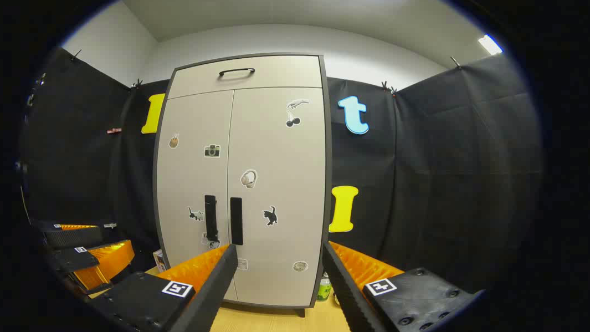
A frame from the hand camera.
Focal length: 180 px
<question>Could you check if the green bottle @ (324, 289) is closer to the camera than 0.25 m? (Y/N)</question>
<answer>N.</answer>
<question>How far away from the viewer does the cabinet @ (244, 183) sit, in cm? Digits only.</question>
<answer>43.3</answer>
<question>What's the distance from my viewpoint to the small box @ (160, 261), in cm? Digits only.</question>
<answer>49.1</answer>
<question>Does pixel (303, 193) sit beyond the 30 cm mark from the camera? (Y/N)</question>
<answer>Y.</answer>
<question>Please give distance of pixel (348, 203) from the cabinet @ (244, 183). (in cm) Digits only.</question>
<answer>71.8</answer>
